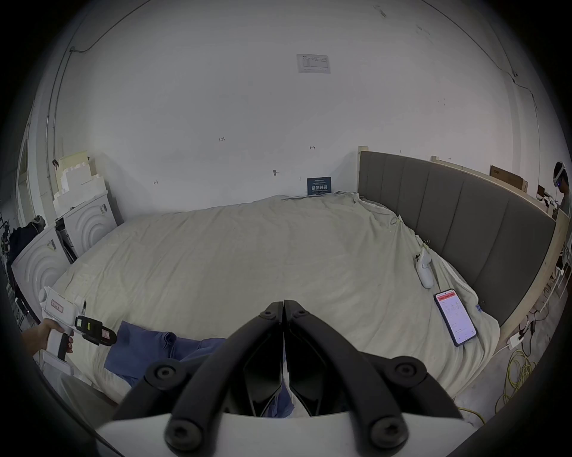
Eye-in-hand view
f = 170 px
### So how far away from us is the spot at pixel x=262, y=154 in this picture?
106.9 cm or so.

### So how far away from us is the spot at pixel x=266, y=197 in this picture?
120.4 cm or so.

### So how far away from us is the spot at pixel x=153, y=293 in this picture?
40.7 cm or so.

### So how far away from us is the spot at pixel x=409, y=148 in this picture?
105.6 cm or so.

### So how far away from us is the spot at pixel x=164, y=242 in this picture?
69.0 cm or so.

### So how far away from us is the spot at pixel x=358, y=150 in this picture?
107.5 cm or so.

